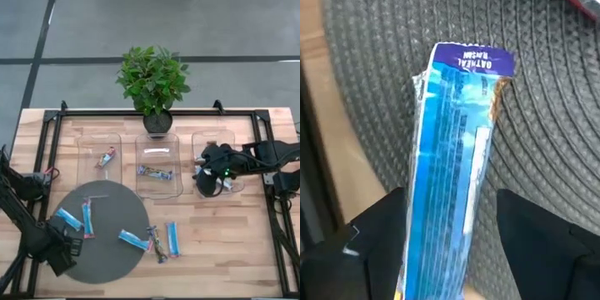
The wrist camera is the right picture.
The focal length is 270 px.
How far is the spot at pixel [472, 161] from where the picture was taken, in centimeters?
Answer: About 9.7 centimeters
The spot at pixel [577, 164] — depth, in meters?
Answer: About 0.122 meters
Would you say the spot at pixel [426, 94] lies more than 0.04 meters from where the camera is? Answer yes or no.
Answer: Yes
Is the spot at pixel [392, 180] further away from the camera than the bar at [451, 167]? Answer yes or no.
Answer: Yes
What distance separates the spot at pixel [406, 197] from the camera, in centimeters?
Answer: About 10.2 centimeters
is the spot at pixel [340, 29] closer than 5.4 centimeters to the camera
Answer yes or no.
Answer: No
